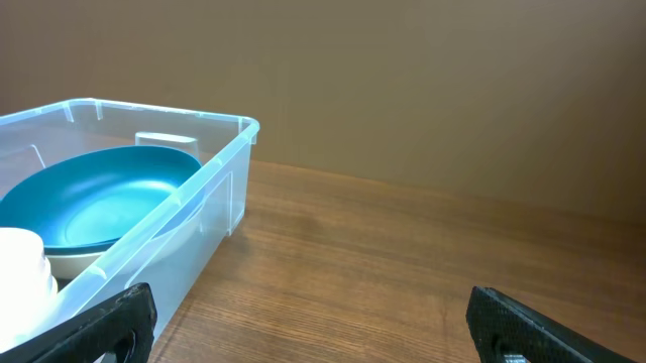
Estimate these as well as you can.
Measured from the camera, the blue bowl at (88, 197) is forty centimetres away.
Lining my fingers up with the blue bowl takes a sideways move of twenty-nine centimetres left.
